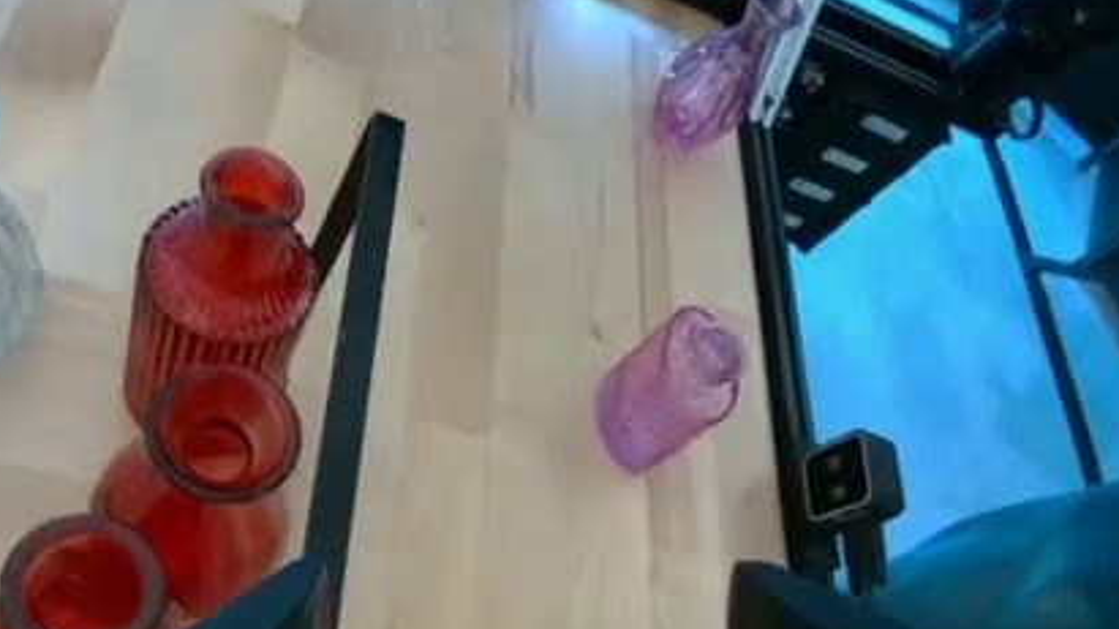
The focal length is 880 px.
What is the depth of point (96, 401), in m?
0.340
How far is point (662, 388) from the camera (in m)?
0.439
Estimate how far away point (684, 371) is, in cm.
43.4
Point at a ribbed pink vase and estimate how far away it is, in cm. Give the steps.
Position in the image: (668, 390)
Opposite edges: (607, 447), (733, 335)
Apparent size = √((733 − 607)² + (447 − 335)²) = 169 px
Physical size ≈ 8.7 cm
Depth = focal length × physical size ÷ apparent size = 880 × 8.7 ÷ 169 = 45.3 cm
